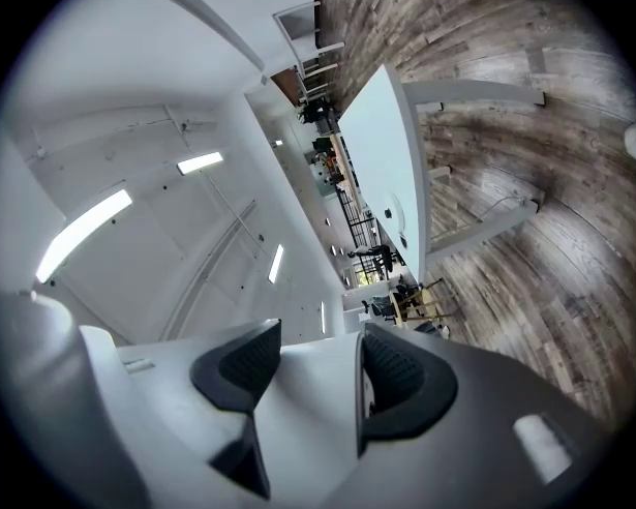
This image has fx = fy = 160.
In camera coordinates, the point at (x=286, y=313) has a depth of 4.39 m.
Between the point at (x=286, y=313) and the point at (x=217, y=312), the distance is 2.34 m.
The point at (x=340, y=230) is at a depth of 6.38 m.
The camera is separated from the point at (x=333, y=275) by 6.23 m.
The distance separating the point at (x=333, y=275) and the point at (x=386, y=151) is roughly 6.02 m.
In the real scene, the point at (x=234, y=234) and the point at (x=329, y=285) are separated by 4.44 m, point to point.
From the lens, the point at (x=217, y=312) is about 2.31 m away.
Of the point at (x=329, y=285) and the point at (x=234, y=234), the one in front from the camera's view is the point at (x=234, y=234).
